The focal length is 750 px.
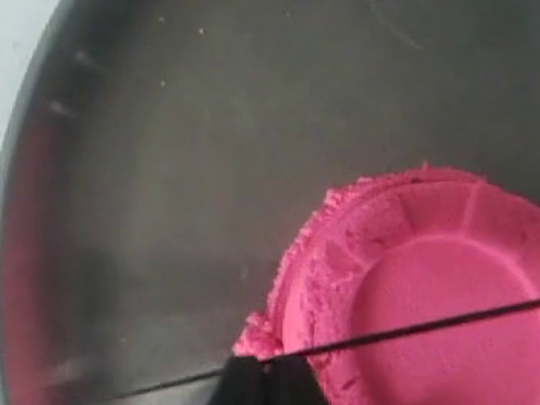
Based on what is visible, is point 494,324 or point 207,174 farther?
point 207,174

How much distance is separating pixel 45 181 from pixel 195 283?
4.3cm

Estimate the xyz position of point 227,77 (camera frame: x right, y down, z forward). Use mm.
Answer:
(-10, -31, 185)

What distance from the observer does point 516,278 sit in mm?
151

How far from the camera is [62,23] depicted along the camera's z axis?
174 millimetres

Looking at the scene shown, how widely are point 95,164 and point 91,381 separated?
0.168ft

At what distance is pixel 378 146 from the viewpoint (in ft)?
0.601

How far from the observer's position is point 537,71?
0.183 meters

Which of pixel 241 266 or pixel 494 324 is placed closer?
pixel 494 324

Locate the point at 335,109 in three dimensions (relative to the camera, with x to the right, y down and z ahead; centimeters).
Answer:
(1.6, -2.3, 18.4)

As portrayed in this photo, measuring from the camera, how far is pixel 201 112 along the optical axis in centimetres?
18.5

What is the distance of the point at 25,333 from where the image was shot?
174 millimetres

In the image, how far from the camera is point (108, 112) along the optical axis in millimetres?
181

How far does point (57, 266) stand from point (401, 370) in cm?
8.3

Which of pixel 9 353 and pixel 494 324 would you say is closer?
pixel 494 324

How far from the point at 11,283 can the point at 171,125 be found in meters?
0.053

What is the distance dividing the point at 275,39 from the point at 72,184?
0.198ft

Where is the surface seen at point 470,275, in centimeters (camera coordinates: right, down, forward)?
(4.0, 1.5, 15.1)

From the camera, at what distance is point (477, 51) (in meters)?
0.184

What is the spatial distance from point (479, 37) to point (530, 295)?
0.067m

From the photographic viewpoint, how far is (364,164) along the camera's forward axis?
0.600 ft
